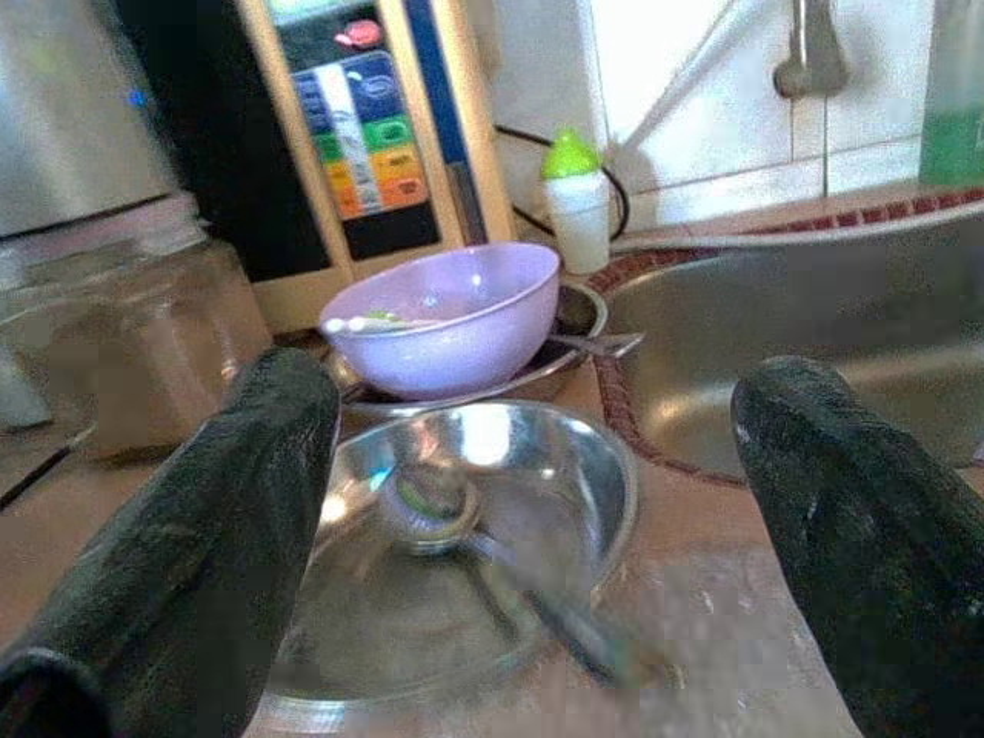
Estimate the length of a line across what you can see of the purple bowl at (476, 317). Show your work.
Physical size ≈ 12.2 cm
Edges: (340, 351), (558, 297)
Size in pixels = √((558 - 340)² + (351 - 297)²) = 225 px
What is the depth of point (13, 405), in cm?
46.8
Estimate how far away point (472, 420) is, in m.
0.29
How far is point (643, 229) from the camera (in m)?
0.59
